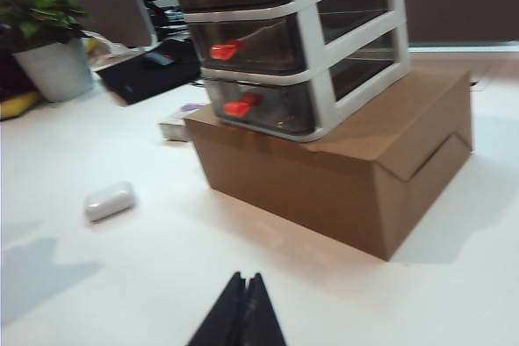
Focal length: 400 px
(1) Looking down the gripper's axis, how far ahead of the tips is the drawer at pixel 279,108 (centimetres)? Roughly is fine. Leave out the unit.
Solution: 22
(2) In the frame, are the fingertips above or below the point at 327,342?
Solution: above
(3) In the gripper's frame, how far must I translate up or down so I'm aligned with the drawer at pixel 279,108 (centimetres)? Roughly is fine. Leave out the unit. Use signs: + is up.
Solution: -7
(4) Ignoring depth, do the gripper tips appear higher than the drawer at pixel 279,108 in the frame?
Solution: no
